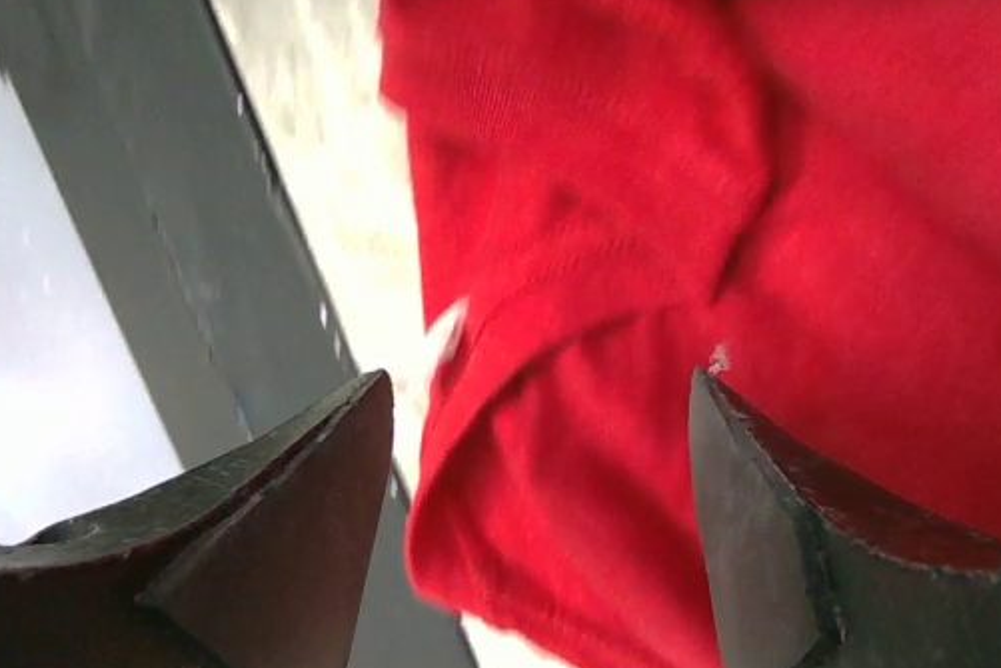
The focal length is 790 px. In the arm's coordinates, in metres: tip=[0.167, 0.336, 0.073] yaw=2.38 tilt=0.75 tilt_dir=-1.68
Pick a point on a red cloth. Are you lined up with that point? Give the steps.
Red cloth: at (810, 99)
Spot straight below the gripper: (637, 324)
Error right in the picture ≈ 0.037 m
Error up in the picture ≈ 0.053 m
Picture right, in the arm's axes = (cos(yaw), sin(yaw)) = (cos(2.38), sin(2.38)) = (-0.724, 0.690)
Picture up, in the arm's axes = (-sin(yaw), cos(yaw)) = (-0.690, -0.724)
Move = error right · picture right + error up · picture up = 0.037 · (-0.724, 0.690) + 0.053 · (-0.690, -0.724) = (-0.063, -0.013) m
Target = tip + move = (0.167, 0.336) + (-0.063, -0.013) = (0.104, 0.323) m
Distance to move = √((-0.063)² + (-0.013)²) = 0.064 m
Lined up (within 0.02 m)? 0.064 ≥ 0.02, so no
